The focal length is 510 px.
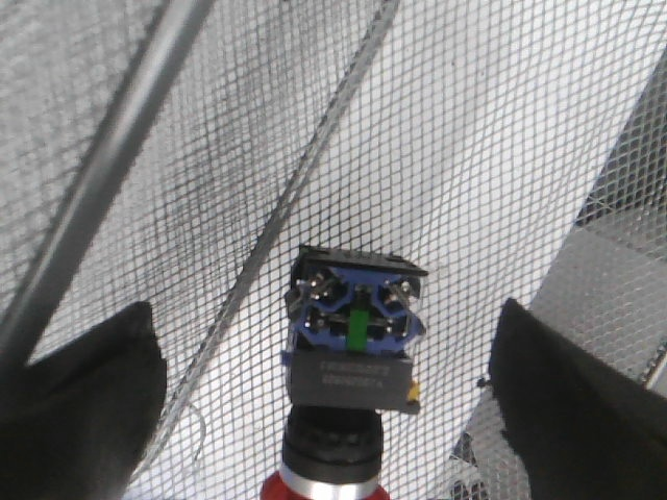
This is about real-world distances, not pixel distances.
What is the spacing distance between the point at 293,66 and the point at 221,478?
0.20 metres

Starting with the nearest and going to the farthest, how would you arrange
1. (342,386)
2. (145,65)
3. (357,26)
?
(145,65)
(342,386)
(357,26)

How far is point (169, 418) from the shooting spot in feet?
0.81

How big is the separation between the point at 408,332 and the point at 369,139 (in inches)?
5.10

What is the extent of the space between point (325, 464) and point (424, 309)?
0.412ft

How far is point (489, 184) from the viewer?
9.80 inches

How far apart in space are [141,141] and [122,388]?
0.04 m

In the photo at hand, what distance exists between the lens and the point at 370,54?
0.24 meters

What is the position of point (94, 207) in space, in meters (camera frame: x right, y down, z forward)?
(-0.041, -0.003, 0.088)

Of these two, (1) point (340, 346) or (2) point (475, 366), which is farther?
(2) point (475, 366)

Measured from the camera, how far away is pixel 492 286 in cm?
25.3

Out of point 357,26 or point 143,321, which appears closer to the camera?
point 143,321

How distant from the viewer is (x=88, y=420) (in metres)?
0.08

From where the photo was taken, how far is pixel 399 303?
0.445 ft

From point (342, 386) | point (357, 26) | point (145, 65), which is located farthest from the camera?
point (357, 26)

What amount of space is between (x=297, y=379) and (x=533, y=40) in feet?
0.66

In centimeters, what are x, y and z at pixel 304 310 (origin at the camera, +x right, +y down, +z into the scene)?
(-0.8, 2.3, 13.8)

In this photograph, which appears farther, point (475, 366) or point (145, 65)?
point (475, 366)

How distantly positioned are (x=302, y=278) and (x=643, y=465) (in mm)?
95

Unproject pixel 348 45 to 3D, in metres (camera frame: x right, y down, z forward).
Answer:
(0.007, -0.085, 0.241)

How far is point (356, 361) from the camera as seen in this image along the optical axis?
0.13 metres

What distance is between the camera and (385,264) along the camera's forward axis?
143mm

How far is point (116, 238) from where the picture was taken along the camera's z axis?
0.23 m
